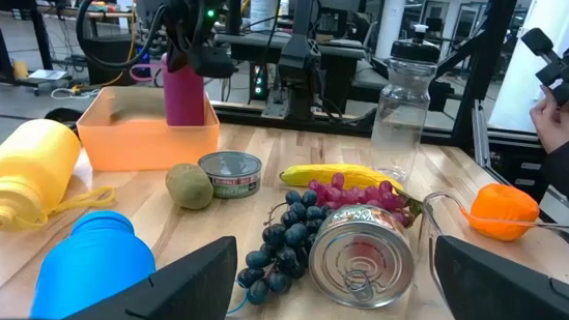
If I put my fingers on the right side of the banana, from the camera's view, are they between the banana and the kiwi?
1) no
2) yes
1
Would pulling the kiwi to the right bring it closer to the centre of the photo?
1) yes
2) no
1
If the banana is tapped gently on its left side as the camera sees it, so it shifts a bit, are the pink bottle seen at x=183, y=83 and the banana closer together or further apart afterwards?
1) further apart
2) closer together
1
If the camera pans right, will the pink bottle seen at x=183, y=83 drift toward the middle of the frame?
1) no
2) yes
1
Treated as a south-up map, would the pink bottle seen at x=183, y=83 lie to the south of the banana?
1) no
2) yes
2
